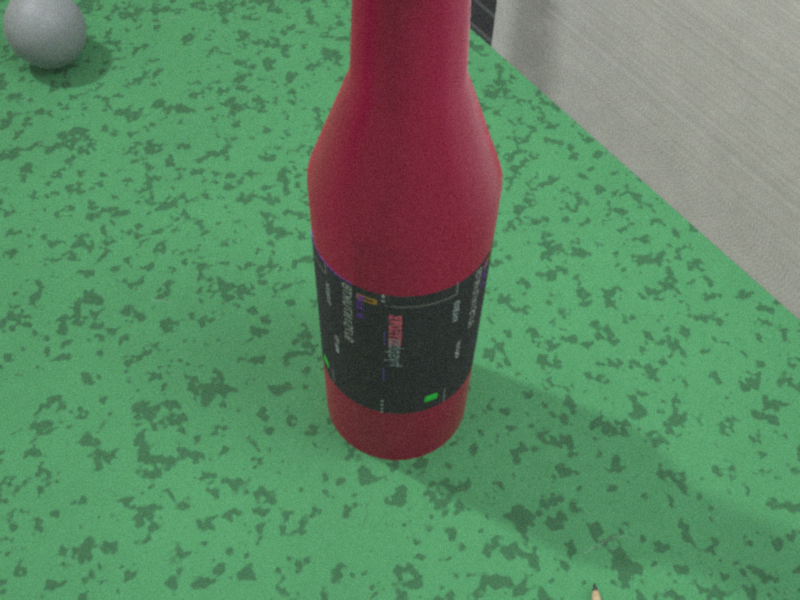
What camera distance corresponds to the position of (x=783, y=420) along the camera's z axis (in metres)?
0.382

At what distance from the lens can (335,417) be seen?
1.201 ft

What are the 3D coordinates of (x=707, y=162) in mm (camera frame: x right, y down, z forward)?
(293, -131, 848)

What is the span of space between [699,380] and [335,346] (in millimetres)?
174

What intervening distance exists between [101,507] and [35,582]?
0.116 feet

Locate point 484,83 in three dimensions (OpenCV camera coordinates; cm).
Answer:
(4.8, -12.3, 50.4)

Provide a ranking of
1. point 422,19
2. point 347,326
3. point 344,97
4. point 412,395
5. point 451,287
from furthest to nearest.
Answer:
point 412,395 → point 347,326 → point 451,287 → point 344,97 → point 422,19

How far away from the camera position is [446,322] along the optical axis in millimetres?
292

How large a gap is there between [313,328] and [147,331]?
0.075 m

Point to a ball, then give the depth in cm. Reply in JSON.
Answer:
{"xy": [45, 31], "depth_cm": 47.2}

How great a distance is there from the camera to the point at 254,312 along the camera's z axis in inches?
16.10

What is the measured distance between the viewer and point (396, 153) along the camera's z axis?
23.8 centimetres

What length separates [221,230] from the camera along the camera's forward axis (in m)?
0.437

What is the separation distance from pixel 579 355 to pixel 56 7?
0.328 meters

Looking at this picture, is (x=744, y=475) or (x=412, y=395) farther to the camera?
(x=744, y=475)

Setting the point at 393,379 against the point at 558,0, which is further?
the point at 558,0

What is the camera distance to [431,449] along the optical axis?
1.205ft

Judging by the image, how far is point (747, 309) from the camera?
1.365 feet
